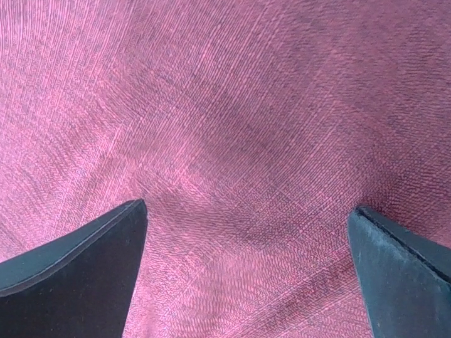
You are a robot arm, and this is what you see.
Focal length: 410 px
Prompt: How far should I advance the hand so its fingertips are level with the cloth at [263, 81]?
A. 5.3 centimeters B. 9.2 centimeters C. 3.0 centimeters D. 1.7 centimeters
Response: C. 3.0 centimeters

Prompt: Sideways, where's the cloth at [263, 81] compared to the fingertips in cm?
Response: 0.5 centimeters right

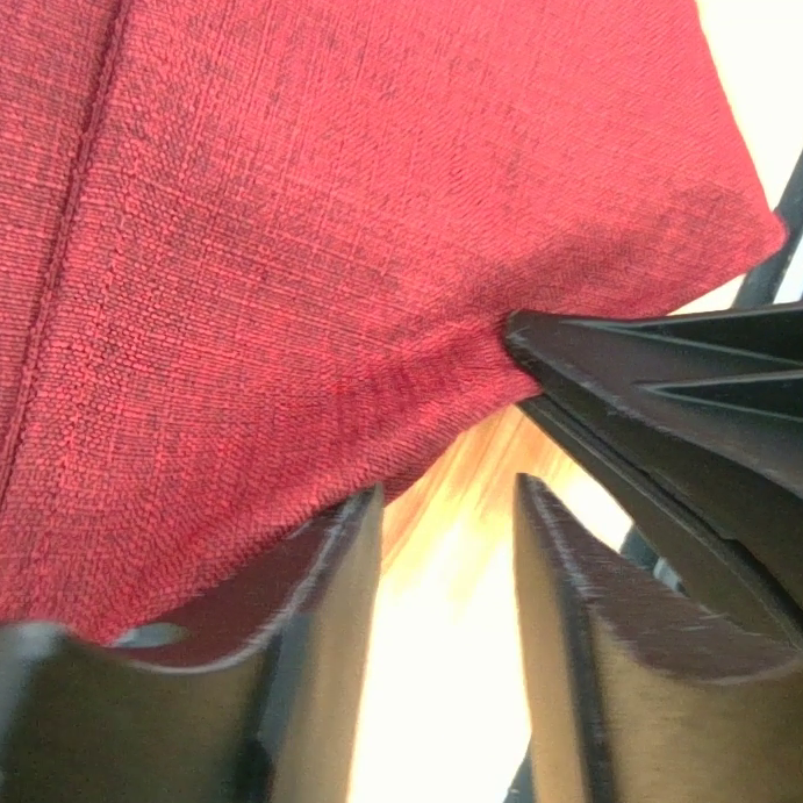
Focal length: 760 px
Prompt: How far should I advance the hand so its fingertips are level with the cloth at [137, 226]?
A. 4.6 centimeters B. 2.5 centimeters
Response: B. 2.5 centimeters

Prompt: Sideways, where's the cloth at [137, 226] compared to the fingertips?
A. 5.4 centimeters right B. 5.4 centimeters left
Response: B. 5.4 centimeters left

